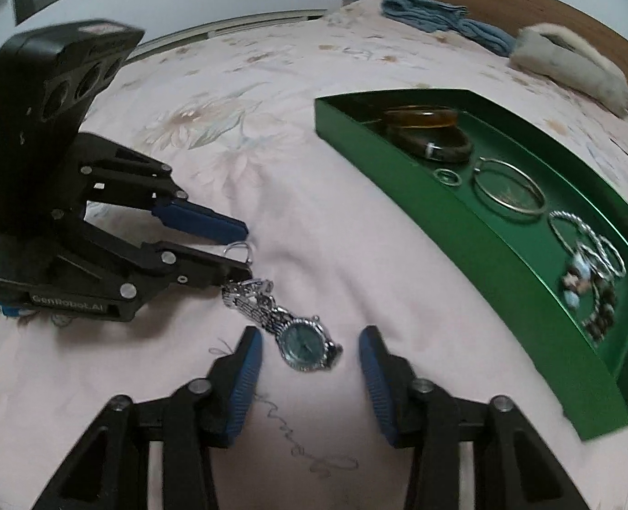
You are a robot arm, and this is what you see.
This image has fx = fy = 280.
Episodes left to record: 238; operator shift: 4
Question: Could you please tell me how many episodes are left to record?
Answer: 238 episodes

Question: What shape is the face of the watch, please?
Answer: Round

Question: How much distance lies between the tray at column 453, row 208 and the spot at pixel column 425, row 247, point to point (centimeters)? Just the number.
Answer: 2.7

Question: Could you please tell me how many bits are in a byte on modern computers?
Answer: Eight bits

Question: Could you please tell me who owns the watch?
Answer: The photo can't show that.

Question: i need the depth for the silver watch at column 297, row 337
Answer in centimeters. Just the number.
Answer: 11.2

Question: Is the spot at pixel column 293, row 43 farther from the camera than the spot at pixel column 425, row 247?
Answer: yes

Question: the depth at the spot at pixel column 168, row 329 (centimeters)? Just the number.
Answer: 11.7

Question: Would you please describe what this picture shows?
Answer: Black robot grippers are around a silver watch on a pale floral bedspread, beside a green tray holding bracelets and other jewellery.

